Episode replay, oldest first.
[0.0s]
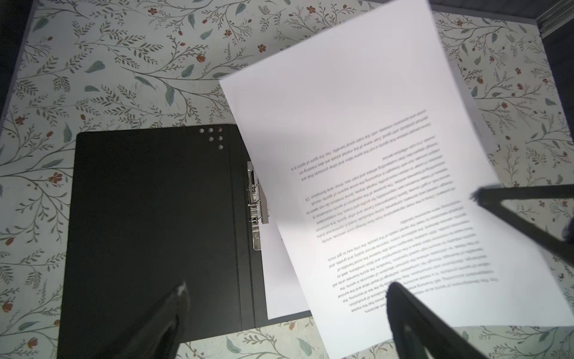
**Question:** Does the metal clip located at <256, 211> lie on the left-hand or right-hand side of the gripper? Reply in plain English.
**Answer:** Looks like left.

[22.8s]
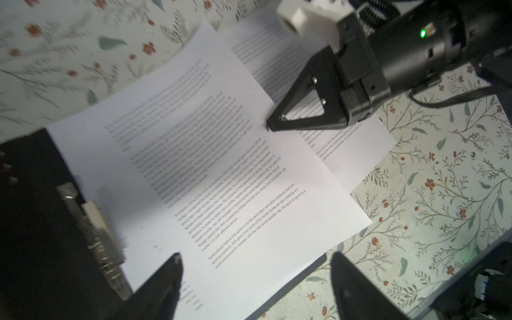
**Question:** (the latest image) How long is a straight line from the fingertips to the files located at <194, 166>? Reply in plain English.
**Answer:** It's 0.159 meters.

